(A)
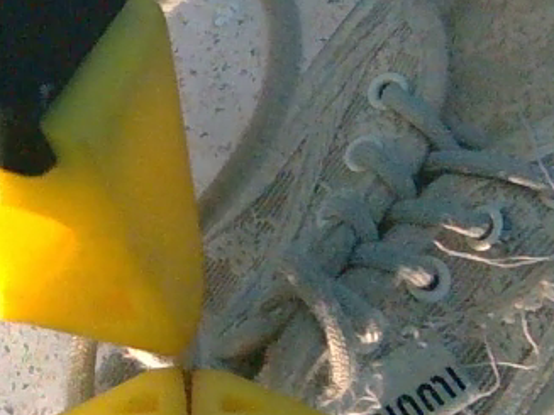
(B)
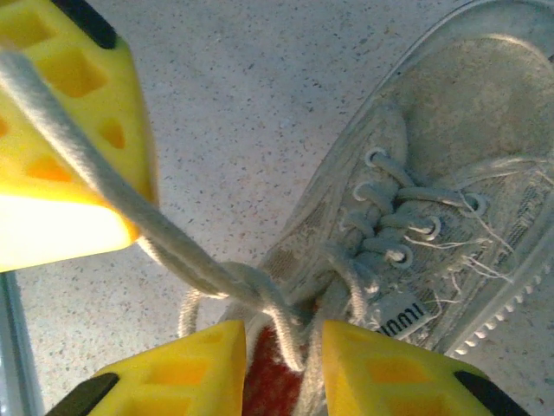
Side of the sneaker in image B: right.
